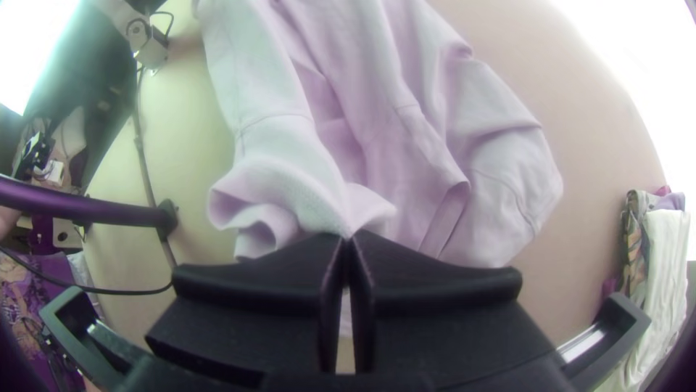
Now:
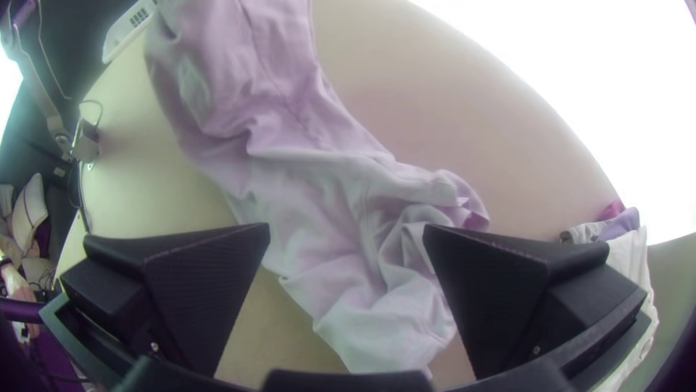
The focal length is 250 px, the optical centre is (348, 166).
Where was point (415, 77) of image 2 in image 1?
[514, 22]
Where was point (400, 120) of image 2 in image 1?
[505, 51]
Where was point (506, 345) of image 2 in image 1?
on the gripper
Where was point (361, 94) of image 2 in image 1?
[470, 23]
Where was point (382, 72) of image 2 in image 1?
[487, 11]
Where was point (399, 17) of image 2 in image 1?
out of view
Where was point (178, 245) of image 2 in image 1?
on the gripper
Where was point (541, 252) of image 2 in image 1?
on the gripper
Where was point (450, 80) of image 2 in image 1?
[543, 33]
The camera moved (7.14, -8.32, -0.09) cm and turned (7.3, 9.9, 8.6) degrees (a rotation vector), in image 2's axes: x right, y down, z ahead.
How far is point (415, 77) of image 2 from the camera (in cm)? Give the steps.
In image 1: (514, 22)
Lens distortion: too large to triangulate
Depth ≈ 32.6 cm
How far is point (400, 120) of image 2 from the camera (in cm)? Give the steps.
In image 1: (505, 51)
Lens distortion: too large to triangulate
Depth ≈ 30.4 cm
